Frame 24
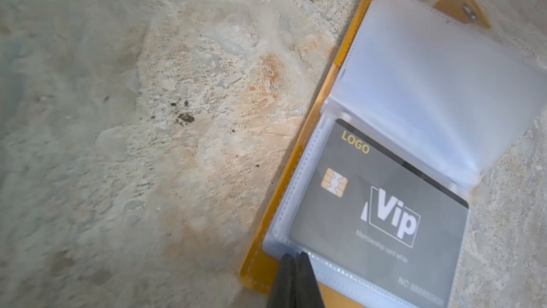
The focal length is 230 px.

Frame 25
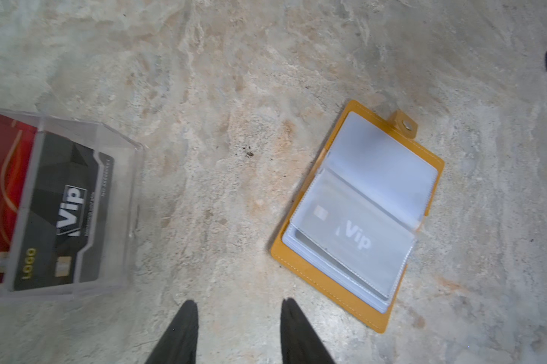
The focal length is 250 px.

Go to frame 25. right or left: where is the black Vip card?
Left.
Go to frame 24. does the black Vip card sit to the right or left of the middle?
Right.
